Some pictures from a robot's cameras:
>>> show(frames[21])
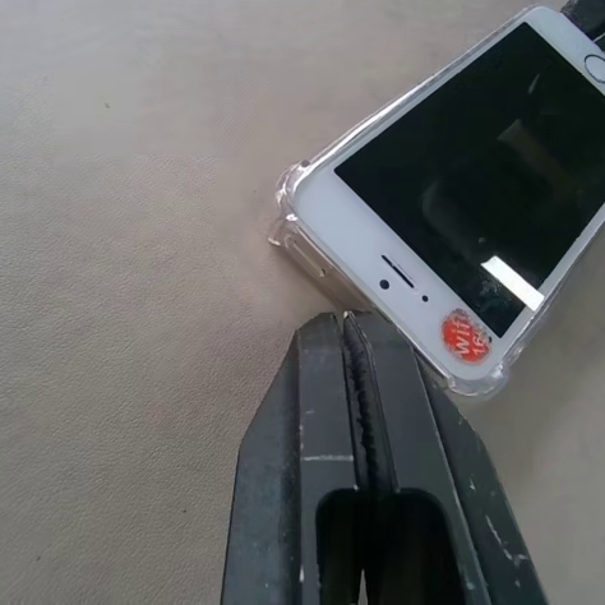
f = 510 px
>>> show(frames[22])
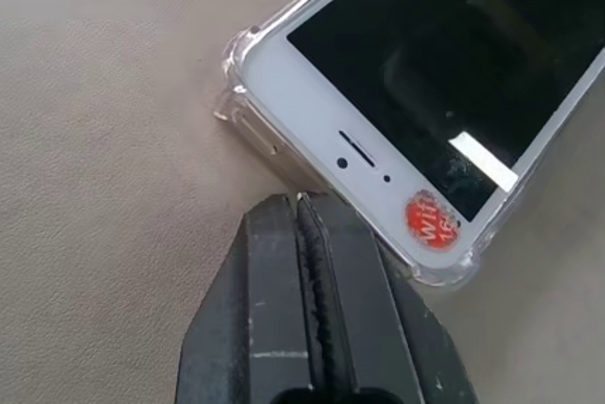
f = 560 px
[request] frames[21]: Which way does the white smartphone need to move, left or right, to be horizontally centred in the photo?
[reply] Left
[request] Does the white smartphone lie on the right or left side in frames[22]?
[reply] Right
